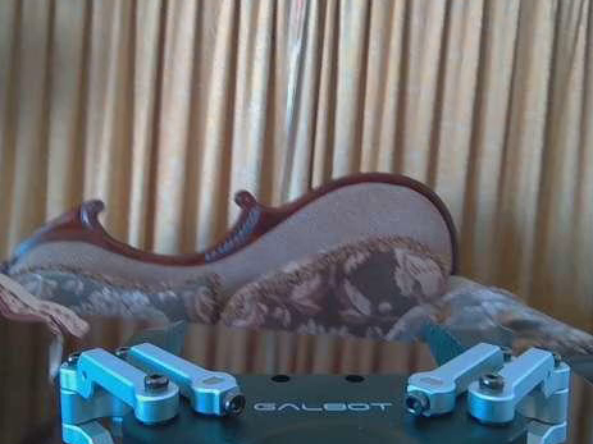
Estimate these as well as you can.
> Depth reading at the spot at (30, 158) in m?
2.35 m
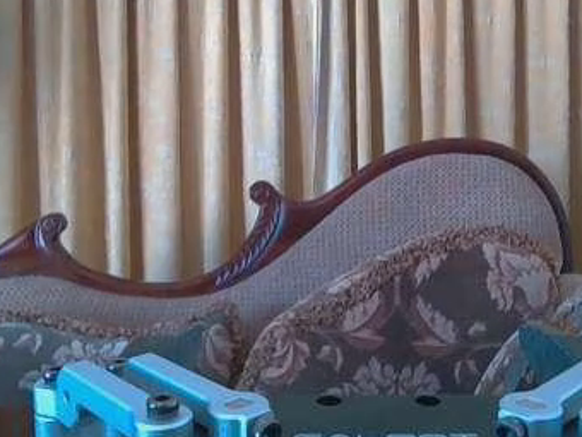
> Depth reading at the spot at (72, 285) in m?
1.77 m
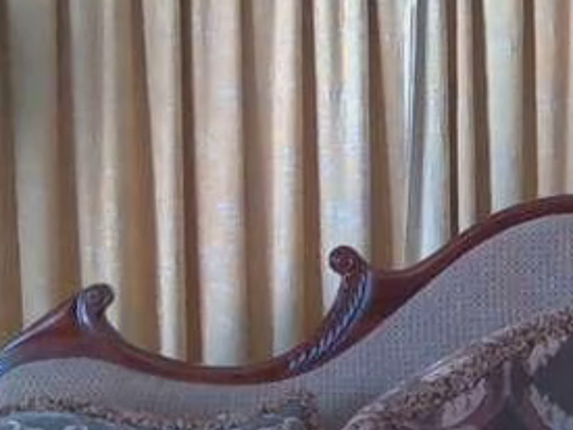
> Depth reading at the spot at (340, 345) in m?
1.78 m
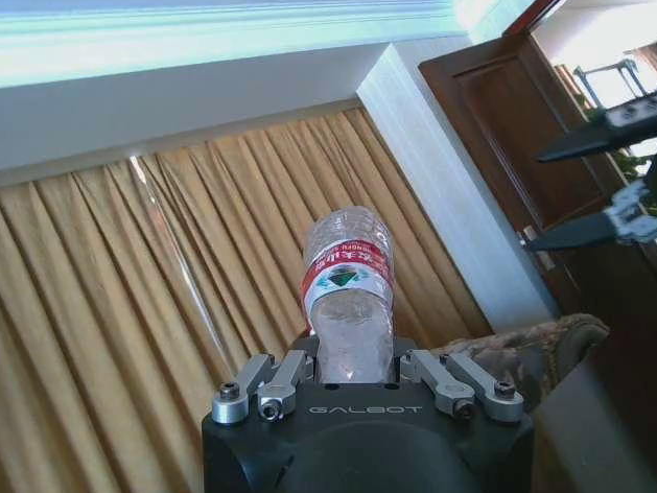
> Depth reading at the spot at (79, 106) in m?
1.62 m
